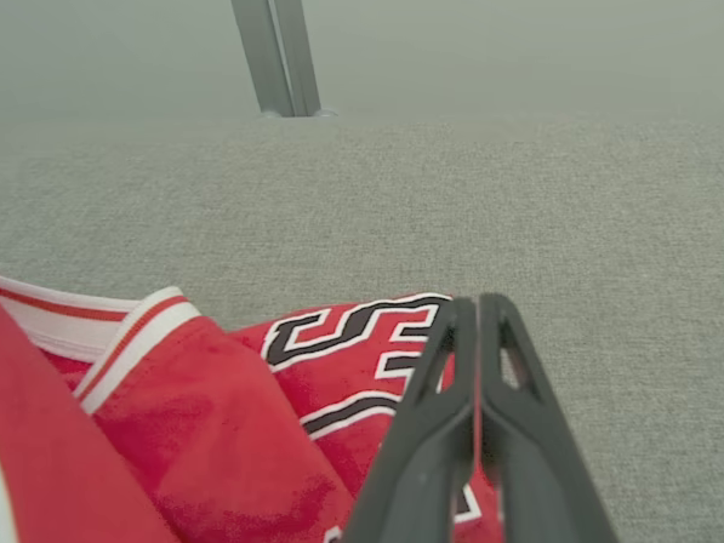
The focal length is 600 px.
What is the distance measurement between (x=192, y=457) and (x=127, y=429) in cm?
2.1

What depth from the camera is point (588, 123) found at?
392 mm

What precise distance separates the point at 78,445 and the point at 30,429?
0.035 feet

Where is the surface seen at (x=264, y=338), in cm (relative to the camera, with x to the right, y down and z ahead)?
(-3.2, 2.3, 20.8)

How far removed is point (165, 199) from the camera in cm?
34.5

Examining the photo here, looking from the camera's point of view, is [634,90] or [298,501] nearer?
[298,501]

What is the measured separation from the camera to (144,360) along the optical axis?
18.1cm

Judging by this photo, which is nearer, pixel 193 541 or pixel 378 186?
pixel 193 541

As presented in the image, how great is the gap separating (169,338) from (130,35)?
65.5cm

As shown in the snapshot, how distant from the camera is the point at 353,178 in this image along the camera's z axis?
34.5 centimetres

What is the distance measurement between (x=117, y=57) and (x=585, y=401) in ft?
2.364

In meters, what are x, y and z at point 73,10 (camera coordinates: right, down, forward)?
(-0.324, -0.297, 0.725)

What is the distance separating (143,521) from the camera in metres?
0.145

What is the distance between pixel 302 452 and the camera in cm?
16.1

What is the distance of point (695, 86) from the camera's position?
0.643m

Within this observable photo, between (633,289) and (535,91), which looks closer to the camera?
(633,289)

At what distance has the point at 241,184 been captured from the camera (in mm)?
352

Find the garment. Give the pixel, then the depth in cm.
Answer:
(200, 463), 16.1 cm
